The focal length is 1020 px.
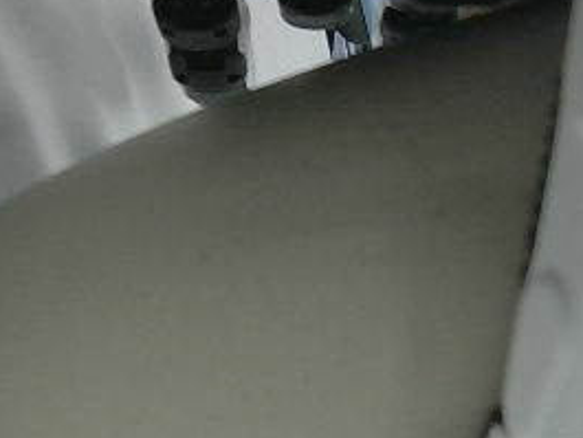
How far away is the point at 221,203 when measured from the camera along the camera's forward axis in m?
0.119

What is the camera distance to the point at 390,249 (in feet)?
0.357

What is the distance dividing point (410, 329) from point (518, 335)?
0.060ft

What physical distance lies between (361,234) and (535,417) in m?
0.030

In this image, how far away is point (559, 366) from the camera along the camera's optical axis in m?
0.086

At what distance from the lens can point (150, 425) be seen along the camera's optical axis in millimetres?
122

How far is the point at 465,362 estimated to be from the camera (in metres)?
0.108

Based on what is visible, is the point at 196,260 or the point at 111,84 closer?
the point at 196,260

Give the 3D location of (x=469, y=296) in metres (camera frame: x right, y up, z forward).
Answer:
(0.019, -0.008, 0.106)

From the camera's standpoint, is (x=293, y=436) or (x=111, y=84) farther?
(x=111, y=84)

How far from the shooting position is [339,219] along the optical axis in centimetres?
11.1

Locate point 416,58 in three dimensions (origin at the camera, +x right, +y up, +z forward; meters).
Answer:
(0.014, 0.018, 0.117)

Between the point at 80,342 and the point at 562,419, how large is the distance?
0.063 metres

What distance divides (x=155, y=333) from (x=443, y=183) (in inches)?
1.52

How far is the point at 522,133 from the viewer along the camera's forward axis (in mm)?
106

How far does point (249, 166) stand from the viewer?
0.119 m

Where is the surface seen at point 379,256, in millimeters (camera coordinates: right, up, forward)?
(9, -4, 109)

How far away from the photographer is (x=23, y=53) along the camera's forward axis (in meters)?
0.215

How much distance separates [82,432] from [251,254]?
0.111 ft
